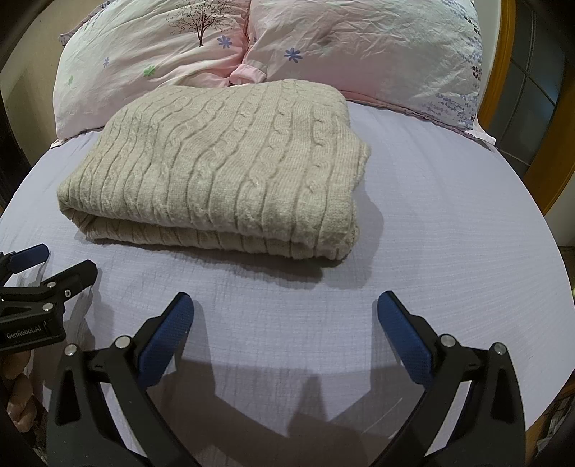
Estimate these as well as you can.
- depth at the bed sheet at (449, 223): 5.4in.
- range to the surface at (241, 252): 4.8in.
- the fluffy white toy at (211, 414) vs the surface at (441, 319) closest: Not found.
